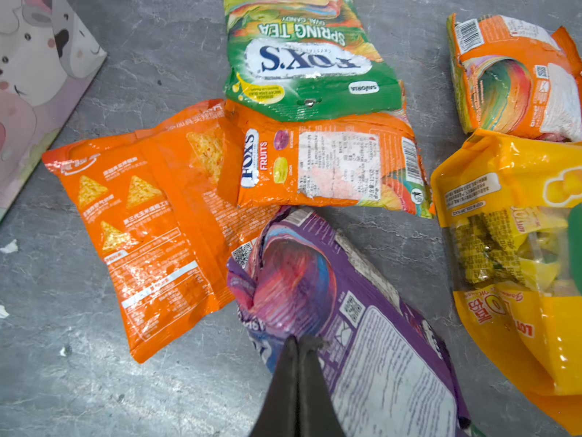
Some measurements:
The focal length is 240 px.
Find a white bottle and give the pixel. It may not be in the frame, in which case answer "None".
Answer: None
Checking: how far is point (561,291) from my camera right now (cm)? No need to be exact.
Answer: 14 cm
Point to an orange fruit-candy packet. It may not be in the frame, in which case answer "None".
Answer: (328,166)
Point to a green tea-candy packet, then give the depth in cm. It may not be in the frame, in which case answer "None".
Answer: (309,65), 18 cm
